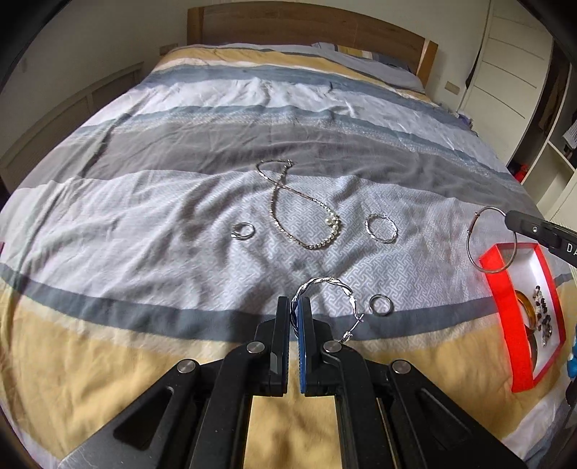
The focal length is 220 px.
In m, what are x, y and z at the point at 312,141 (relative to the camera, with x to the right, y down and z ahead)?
(0.030, -0.168, 0.329)

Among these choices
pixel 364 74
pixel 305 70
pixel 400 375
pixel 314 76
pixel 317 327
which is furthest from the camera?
pixel 364 74

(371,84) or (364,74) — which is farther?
(364,74)

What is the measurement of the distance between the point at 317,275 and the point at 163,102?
0.60 m

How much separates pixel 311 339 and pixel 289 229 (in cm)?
14.3

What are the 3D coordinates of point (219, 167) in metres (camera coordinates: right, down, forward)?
(-0.094, -0.099, 0.261)

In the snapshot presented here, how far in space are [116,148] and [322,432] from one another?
484 mm

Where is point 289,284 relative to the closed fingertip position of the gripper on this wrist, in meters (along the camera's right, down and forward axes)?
(-0.003, -0.003, 0.050)

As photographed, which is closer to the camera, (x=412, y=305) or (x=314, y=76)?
(x=412, y=305)

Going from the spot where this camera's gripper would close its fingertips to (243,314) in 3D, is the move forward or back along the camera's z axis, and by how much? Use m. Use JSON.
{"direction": "forward", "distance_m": 0.028}

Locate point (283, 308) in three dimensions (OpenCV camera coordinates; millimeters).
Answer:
(-5, 30, 103)

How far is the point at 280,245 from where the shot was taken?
0.660 feet

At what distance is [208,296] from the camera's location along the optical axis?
16.1 centimetres

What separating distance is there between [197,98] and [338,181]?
45.4cm

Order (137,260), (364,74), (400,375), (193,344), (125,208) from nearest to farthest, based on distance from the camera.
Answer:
1. (400,375)
2. (193,344)
3. (137,260)
4. (125,208)
5. (364,74)

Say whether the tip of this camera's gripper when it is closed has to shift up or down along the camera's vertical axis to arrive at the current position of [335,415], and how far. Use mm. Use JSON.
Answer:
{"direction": "down", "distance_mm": 84}

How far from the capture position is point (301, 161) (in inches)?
11.35

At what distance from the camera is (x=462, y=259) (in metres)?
0.23

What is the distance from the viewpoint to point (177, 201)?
0.21 meters

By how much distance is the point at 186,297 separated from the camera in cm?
15.6

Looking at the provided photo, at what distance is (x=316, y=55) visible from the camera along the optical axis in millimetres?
925

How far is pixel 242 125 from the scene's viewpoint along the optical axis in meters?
0.34

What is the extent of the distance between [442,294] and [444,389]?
99mm

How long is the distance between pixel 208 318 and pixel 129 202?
17.8 centimetres

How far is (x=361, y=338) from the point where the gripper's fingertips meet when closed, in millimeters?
72

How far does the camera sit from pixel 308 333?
0.08m

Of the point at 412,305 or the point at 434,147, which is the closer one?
the point at 412,305
